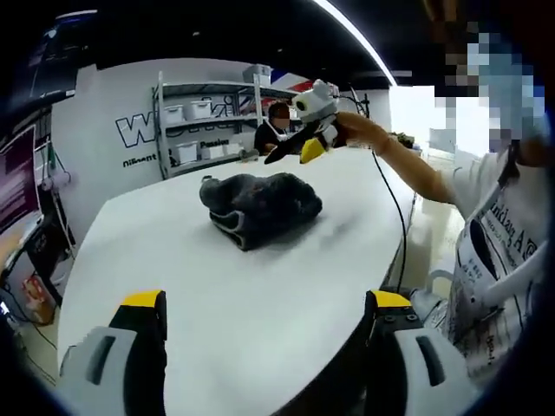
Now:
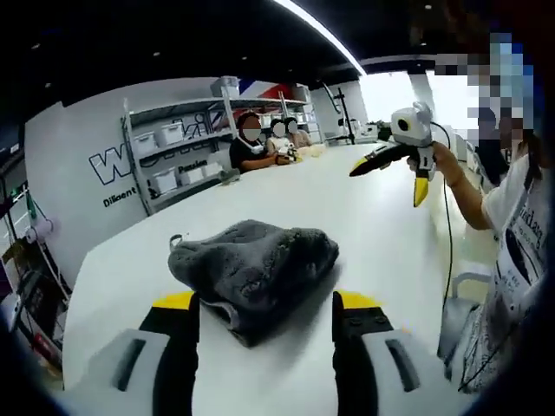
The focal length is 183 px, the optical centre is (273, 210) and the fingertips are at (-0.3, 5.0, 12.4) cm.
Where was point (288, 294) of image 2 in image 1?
[281, 215]
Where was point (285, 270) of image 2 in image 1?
[280, 194]
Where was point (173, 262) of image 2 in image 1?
[205, 186]
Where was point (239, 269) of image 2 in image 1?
[253, 185]
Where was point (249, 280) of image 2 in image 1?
[257, 193]
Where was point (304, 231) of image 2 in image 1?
[296, 176]
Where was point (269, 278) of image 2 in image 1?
[269, 193]
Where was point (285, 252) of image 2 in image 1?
[281, 182]
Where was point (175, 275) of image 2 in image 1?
[203, 197]
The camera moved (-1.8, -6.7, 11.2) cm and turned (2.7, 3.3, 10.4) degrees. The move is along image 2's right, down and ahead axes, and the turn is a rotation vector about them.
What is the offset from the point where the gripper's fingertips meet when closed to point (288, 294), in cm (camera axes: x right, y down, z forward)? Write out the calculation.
Match in image 1: (281, 215)
Lens distortion: too large to triangulate
Depth ≈ 18.0 cm
Right of the camera ≈ 1.6 cm
Down from the camera ≈ 9.0 cm
From the fingertips = (right, down, depth) - fingertips = (1.6, 9.0, 18.0) - (-0.3, 5.0, 12.4) = (1.9, 4.0, 5.6) cm
Between the fingers? no
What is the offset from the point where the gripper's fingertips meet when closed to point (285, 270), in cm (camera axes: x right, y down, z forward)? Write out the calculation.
Match in image 1: (280, 194)
Lens distortion: small
Without the rotation = (280, 194) rotated by (-2.7, -3.3, -10.4) degrees = (267, 203)
Shift in y = 203 - 270 = -67 px
Pixels from centre = 203 - 210 = -7 px
Depth = (focal length · move down - pixels from centre · move ahead) / shift = (183 · (-6.7) - (-7) · 11.2) / (-67) = (-1226.1 - (-78.4)) / (-67) = -1147.7 / (-67) = 17.1 cm
Right of the camera ≈ 1.2 cm
Down from the camera ≈ 5.9 cm
From the fingertips = (right, down, depth) - fingertips = (1.2, 5.9, 17.1) - (-0.3, 5.0, 12.4) = (1.5, 0.9, 4.7) cm
Between the fingers? no
